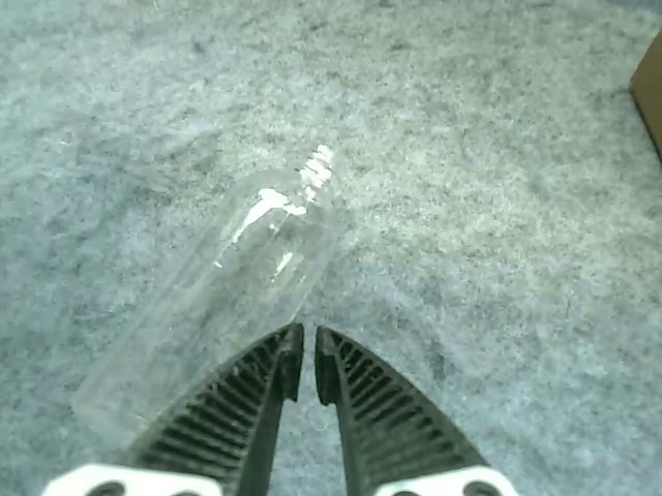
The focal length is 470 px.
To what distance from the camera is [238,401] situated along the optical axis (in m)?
0.096

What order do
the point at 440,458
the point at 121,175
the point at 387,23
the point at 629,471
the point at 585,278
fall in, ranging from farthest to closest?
the point at 387,23 → the point at 121,175 → the point at 585,278 → the point at 629,471 → the point at 440,458

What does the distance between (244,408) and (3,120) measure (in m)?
0.205

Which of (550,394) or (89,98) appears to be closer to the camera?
(550,394)

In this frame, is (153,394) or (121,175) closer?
(153,394)

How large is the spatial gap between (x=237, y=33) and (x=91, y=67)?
7.1cm

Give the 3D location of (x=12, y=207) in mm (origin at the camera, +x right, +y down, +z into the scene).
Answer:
(-140, -18, 197)

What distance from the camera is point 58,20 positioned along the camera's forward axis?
23.8 centimetres

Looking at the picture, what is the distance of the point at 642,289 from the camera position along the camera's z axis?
16.6 cm

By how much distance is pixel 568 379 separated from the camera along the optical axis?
15.6 centimetres

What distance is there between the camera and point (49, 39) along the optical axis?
233mm

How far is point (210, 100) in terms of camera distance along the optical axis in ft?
0.692

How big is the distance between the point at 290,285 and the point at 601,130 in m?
0.141

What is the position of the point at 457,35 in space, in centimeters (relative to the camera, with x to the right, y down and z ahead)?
(5.3, -9.8, 21.5)

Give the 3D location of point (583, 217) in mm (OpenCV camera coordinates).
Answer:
(91, -12, 177)

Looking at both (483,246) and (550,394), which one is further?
(483,246)

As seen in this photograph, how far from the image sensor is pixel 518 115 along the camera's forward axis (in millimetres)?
197

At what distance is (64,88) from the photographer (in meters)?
0.220

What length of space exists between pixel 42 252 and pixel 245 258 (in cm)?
8.3

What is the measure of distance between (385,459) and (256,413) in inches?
1.09

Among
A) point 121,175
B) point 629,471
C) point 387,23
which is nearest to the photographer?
point 629,471

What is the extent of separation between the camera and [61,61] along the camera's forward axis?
22.7 centimetres

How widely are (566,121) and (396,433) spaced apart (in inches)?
6.32
